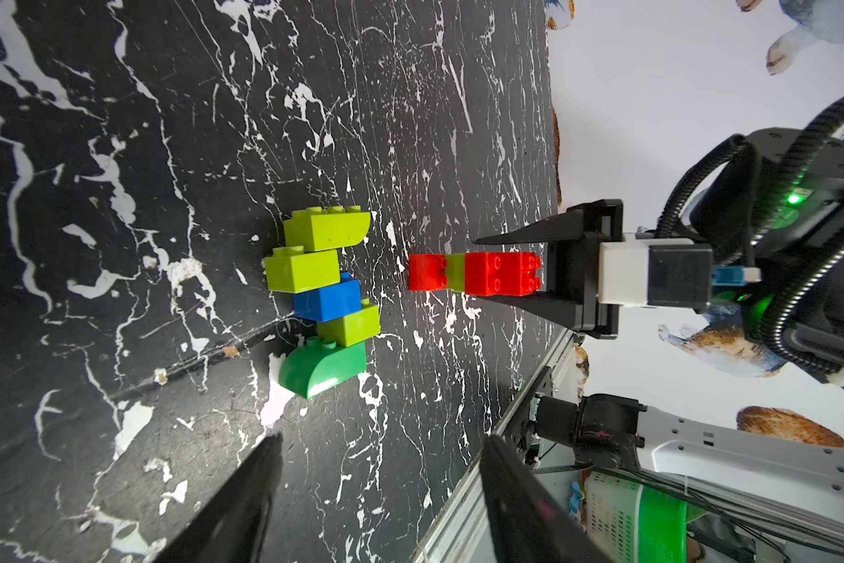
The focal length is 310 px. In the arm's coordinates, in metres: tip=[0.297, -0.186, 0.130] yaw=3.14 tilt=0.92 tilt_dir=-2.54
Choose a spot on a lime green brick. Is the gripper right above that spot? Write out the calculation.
Lime green brick: at (336, 227)
Going straight down, the gripper lands at: (229, 374)
Offset right in the image ≈ 0.048 m
Offset up in the image ≈ 0.077 m
Image right, in the arm's axes = (cos(yaw), sin(yaw)) = (cos(3.14), sin(3.14)) = (-1.000, 0.002)
Image up, in the arm's axes = (-sin(yaw), cos(yaw)) = (-0.002, -1.000)
Move = offset right × image right + offset up × image up = 0.048 × (-1.000, 0.002) + 0.077 × (-0.002, -1.000) = (-0.048, -0.077) m
Target = tip + move = (0.297, -0.186) + (-0.048, -0.077) = (0.249, -0.263) m
Length of the move = √((-0.048)² + (-0.077)²) = 0.091 m
Lined up (within 0.02 m)? 0.091 ≥ 0.02, so no
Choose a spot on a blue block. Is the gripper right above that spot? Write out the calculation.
Blue block: at (324, 303)
Going straight down, the gripper lands at: (229, 374)
Offset right in the image ≈ 0.040 m
Offset up in the image ≈ 0.035 m
Image right, in the arm's axes = (cos(yaw), sin(yaw)) = (cos(3.14), sin(3.14)) = (-1.000, 0.002)
Image up, in the arm's axes = (-sin(yaw), cos(yaw)) = (-0.002, -1.000)
Move = offset right × image right + offset up × image up = 0.040 × (-1.000, 0.002) + 0.035 × (-0.002, -1.000) = (-0.040, -0.035) m
Target = tip + move = (0.297, -0.186) + (-0.040, -0.035) = (0.257, -0.221) m
Length of the move = √((-0.040)² + (-0.035)²) = 0.053 m
Lined up (within 0.02 m)? 0.053 ≥ 0.02, so no
